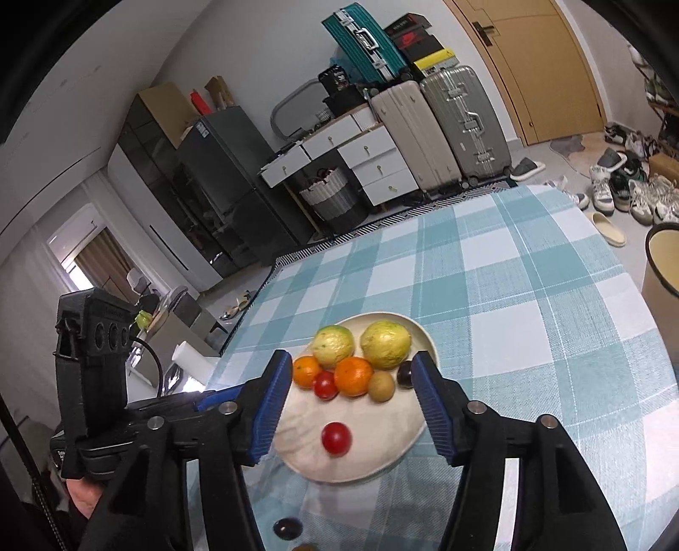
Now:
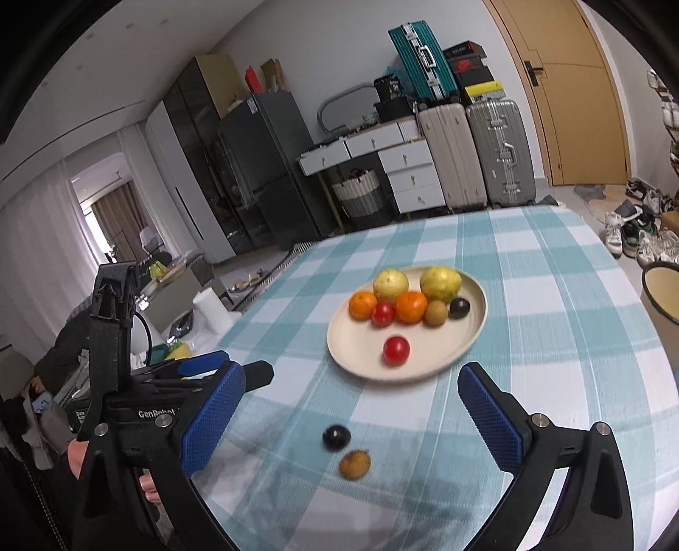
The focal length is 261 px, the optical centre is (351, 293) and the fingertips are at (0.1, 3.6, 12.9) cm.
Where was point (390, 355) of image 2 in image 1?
[329, 447]
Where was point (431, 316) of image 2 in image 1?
[375, 392]
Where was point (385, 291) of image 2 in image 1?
[323, 358]
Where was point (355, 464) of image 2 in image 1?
out of view
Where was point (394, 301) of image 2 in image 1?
[335, 369]
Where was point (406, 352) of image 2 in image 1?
[347, 441]
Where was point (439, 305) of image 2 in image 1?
[382, 379]
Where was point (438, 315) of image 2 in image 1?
[382, 391]
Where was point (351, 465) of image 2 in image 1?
out of view
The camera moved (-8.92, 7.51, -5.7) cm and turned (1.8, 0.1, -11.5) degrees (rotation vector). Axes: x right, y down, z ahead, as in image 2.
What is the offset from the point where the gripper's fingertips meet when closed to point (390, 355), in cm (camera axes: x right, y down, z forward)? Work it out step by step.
Match in image 1: (329, 447)
Lens distortion: too large to triangulate
Depth ~ 25.8 cm
Right of the camera ~ 4.0 cm
Down from the camera ~ 6.4 cm
From the fingertips = (right, down, depth) - fingertips = (4.0, 6.4, 25.8) - (0.1, 3.6, 12.9) = (3.9, 2.8, 12.9) cm
Would closing now pinch that exact spot? no
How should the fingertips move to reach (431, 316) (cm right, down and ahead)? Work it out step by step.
Match in image 1: (375, 392)
Lens distortion: small
Without the rotation = (375, 392) rotated by (-1.8, -0.1, 11.5) degrees = (354, 404)
Parallax in y = 404 - 316 = 88 px
Pixels from centre = 404 - 293 = 111 px
Depth = (focal length * move down - pixels from centre * move ahead) / parallax = (261 * 7.51 - 111 * (-5.7)) / 88 = (1960.11 - (-632.7)) / 88 = 2592.81 / 88 = 29.5 cm
Right of the camera ~ 9.3 cm
Down from the camera ~ 2.7 cm
From the fingertips = (right, down, depth) - fingertips = (9.3, 2.7, 29.5) - (0.1, 3.6, 12.9) = (9.2, -0.9, 16.6) cm
Would closing now pinch that exact spot? no
